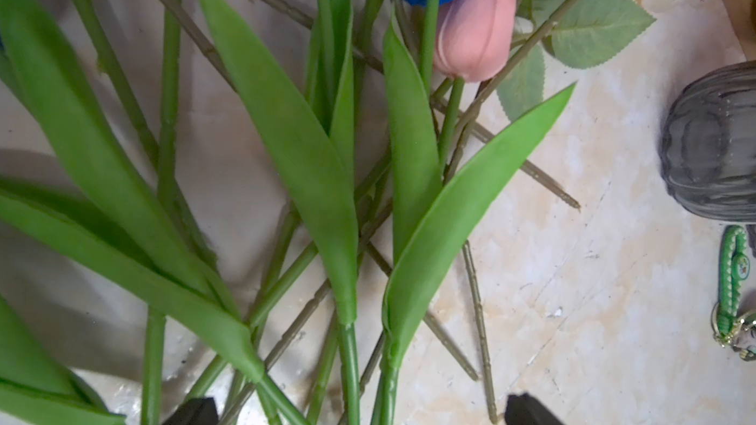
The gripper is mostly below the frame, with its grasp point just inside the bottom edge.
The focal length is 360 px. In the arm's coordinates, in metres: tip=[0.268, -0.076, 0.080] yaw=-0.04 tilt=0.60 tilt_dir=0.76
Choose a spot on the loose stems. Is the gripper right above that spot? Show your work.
Loose stems: at (354, 396)
Spot straight below the gripper: (300, 340)
Error right in the image ~ 0.021 m
Error up in the image ~ -0.024 m
Image right, in the arm's axes = (cos(yaw), sin(yaw)) = (cos(-0.04), sin(-0.04)) = (0.999, -0.040)
Image up, in the arm's axes = (-sin(yaw), cos(yaw)) = (0.040, 0.999)
Move = error right * image right + error up * image up = 0.021 * (0.999, -0.040) + (-0.024) * (0.040, 0.999) = (0.020, -0.025) m
New position = tip + move = (0.268, -0.076) + (0.020, -0.025) = (0.288, -0.101) m
Length of the move = sqrt(0.020**2 + (-0.025)**2) = 0.032 m
Lined up (within 0.02 m)? 0.032 >= 0.02, so no
